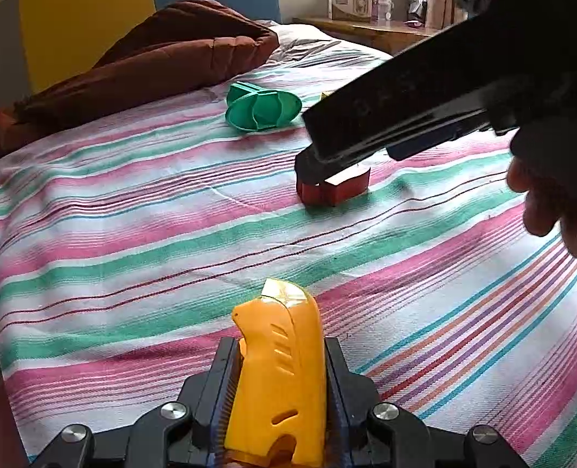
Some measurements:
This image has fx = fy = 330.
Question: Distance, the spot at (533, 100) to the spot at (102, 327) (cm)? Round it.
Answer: 18cm.

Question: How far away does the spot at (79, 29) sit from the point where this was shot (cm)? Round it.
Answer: 63cm.

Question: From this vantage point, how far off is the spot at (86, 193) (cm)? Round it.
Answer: 21cm.

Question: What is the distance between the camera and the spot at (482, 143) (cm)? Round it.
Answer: 29cm.

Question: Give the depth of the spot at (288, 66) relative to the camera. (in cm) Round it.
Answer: 50cm.

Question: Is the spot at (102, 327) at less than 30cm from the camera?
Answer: Yes.

